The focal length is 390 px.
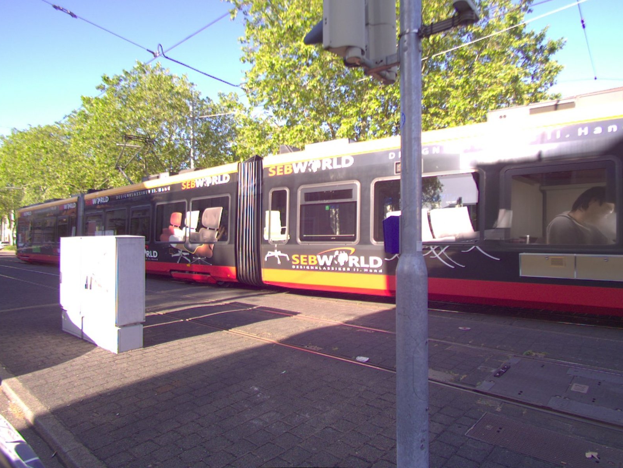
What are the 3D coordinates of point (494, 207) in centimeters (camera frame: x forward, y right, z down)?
(643, 301, -43)

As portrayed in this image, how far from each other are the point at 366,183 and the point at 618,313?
443cm

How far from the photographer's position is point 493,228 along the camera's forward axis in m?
6.40

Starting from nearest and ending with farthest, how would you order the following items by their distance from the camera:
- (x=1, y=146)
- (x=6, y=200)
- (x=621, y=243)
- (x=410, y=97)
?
(x=410, y=97) → (x=621, y=243) → (x=1, y=146) → (x=6, y=200)

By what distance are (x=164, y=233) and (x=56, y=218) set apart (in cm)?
1033

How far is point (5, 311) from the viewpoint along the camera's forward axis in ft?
24.8

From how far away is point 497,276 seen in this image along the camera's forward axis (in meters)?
6.41

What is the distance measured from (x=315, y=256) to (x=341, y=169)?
73.3 inches

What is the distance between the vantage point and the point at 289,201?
8881mm

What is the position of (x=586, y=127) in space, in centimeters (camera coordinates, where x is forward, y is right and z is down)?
(578, 406, -153)

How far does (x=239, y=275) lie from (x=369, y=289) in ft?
11.6

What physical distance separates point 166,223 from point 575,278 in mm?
10686

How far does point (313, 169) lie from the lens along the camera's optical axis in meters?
8.46

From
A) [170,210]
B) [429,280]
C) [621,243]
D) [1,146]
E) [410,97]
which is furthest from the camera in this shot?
[1,146]

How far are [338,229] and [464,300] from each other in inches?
172

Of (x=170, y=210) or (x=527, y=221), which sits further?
(x=170, y=210)

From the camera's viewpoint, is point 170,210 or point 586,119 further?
point 170,210

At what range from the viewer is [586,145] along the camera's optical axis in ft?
18.8

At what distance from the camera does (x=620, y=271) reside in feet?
18.0

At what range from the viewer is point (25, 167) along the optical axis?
3971 centimetres

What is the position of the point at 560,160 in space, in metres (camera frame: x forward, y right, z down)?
(5.91, 3.77, -1.08)

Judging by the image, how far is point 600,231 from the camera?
631cm

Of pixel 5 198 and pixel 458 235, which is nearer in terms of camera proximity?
pixel 458 235
